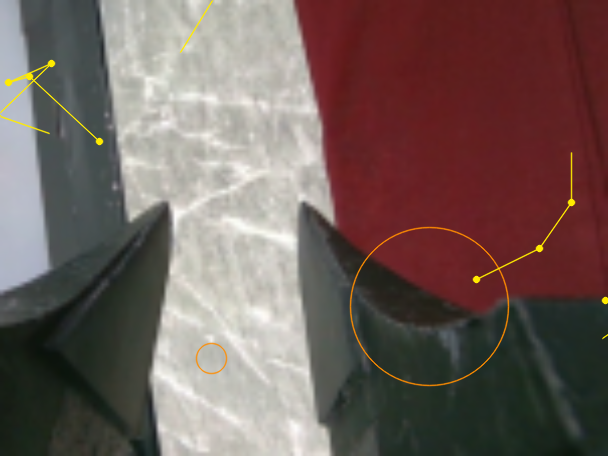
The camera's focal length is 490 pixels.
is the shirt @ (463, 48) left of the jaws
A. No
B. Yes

A. No

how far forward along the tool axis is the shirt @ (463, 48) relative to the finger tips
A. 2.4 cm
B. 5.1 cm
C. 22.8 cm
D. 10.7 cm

D. 10.7 cm

